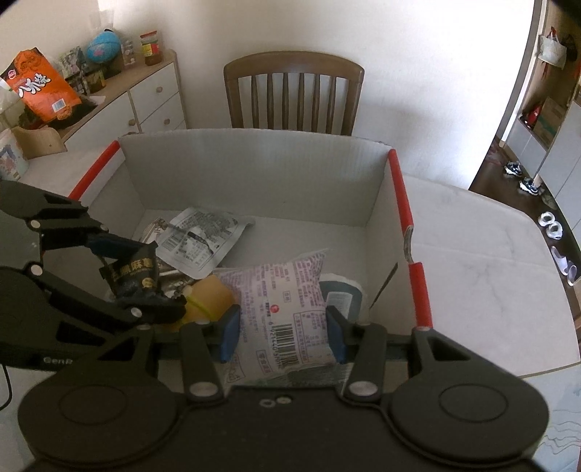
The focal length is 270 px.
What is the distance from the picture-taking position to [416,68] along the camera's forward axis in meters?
0.691

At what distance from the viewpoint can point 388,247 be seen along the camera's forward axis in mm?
199

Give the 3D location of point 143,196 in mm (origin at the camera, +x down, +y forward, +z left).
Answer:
(-60, 289, 170)

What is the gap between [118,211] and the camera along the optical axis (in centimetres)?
24.9

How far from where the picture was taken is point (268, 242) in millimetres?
280

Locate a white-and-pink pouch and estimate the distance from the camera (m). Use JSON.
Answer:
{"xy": [283, 291], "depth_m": 0.139}

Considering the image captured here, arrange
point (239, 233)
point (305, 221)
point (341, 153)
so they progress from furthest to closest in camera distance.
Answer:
1. point (305, 221)
2. point (239, 233)
3. point (341, 153)

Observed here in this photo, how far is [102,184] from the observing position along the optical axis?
8.43 inches

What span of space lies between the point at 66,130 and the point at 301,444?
728mm

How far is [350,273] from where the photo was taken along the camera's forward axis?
260 mm

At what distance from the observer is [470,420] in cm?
3.8

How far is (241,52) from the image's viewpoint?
2.496ft

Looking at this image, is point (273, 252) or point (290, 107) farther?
point (290, 107)

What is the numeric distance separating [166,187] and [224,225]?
87 mm

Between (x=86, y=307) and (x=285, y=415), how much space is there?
0.364ft

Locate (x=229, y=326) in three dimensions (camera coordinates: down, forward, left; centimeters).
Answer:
(3.3, 10.5, 2.3)

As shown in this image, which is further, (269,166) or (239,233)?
(239,233)

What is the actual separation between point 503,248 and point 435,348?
0.322 meters
